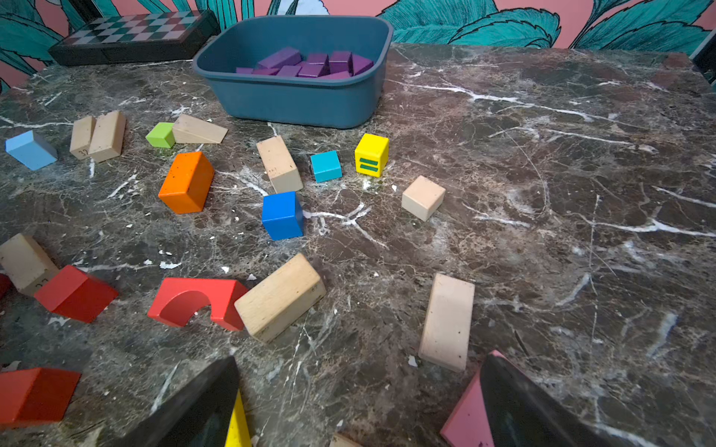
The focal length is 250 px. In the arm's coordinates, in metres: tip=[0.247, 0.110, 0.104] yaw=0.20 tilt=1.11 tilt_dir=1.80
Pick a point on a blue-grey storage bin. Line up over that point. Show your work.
Blue-grey storage bin: at (301, 101)
Where the gripper would land: (364, 400)
Gap right in the image ≈ -0.068 m
Gap up in the image ≈ 0.278 m
Image right, in the arm's axes = (cos(yaw), sin(yaw)) = (cos(0.20), sin(0.20)) = (0.980, 0.199)
Image up, in the arm's axes = (-sin(yaw), cos(yaw)) = (-0.199, 0.980)
Move = gap right · image right + gap up · image up = -0.068 · (0.980, 0.199) + 0.278 · (-0.199, 0.980) = (-0.122, 0.259) m
New position = tip + move = (0.247, 0.110) + (-0.122, 0.259) = (0.125, 0.369) m
Distance to move = √((-0.122)² + 0.259²) = 0.286 m
Lined up before the move (within 0.02 m)? 0.286 ≥ 0.02, so no
